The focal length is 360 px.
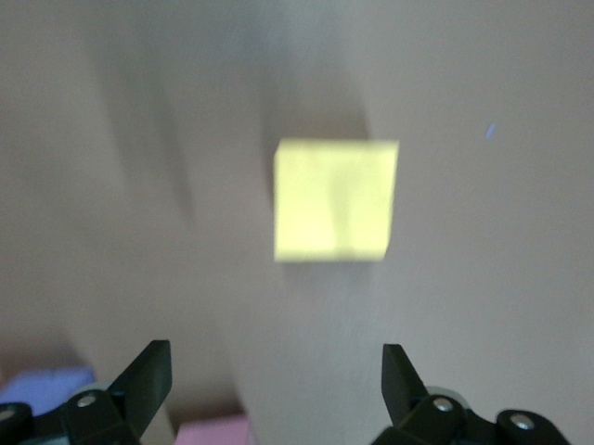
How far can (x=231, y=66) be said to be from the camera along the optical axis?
0.758 ft

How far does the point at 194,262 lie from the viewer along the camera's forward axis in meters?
0.261

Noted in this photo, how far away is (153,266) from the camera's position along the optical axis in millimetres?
262

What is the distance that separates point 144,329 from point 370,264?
17.8 cm

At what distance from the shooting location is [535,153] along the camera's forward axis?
0.792 ft

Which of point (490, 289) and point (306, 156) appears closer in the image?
point (306, 156)

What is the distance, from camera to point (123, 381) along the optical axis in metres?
0.116

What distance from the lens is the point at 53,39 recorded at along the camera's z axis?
228 mm

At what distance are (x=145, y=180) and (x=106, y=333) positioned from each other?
0.125m

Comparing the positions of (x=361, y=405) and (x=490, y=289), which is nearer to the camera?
(x=490, y=289)

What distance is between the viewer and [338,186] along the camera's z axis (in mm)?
189

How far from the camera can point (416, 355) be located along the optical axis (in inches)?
10.91

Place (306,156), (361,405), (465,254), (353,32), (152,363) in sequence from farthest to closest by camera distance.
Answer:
1. (361,405)
2. (465,254)
3. (353,32)
4. (306,156)
5. (152,363)

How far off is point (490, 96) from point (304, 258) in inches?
6.47

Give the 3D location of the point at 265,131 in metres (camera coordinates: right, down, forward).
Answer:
(-0.023, -0.064, 0.240)

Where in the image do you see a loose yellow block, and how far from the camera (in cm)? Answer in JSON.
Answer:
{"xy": [336, 200], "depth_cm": 19.1}

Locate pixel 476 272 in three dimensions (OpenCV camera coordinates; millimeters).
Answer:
(129, 33, 261)

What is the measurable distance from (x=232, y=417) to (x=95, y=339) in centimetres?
12.5
